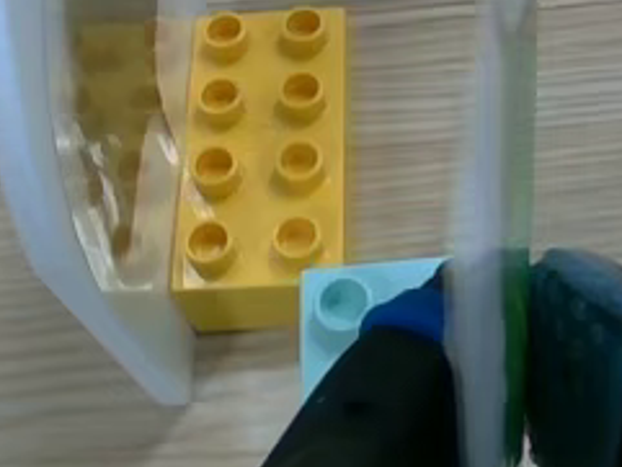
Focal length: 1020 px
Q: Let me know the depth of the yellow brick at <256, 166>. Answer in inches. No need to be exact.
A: Around 8 in.
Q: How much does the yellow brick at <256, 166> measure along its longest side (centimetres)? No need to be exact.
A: Around 7 cm, longest side.
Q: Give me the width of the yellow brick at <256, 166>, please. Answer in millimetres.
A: That'd be about 30 mm.
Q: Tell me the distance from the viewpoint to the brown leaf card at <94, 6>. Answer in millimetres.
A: I'd estimate 148 mm.
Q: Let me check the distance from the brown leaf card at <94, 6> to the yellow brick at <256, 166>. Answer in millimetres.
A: About 52 mm.
